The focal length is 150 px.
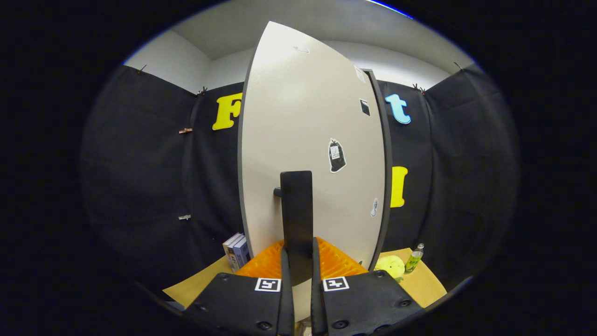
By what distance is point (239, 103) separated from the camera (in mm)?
829

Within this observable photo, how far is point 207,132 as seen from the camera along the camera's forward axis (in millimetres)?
850

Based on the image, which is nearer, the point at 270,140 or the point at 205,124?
the point at 270,140

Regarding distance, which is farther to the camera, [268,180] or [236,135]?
[236,135]

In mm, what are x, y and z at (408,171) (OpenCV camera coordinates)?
(747, -21, 891)

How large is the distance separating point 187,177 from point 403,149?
1486mm

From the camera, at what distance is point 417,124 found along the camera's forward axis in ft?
2.787

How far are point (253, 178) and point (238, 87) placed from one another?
1.039 metres

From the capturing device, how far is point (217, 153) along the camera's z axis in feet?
2.806

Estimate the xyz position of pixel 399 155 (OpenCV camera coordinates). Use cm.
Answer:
(65.9, -14.7, 88.6)

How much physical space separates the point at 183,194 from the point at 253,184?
3.326ft

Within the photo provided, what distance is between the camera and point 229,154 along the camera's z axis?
85.2cm

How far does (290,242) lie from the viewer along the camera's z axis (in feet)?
0.399

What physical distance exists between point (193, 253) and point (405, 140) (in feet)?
5.883

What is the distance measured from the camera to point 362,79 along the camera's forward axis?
1.019 ft

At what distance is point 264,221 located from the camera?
5.69 inches

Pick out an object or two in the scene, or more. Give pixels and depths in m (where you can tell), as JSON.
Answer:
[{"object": "shoe cabinet door", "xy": [303, 140]}, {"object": "dark bar handle", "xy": [295, 210]}, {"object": "small green bottle", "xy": [413, 259], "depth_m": 0.434}, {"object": "tan tabletop", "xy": [196, 284]}]

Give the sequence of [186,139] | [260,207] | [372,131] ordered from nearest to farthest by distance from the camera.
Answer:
1. [260,207]
2. [372,131]
3. [186,139]
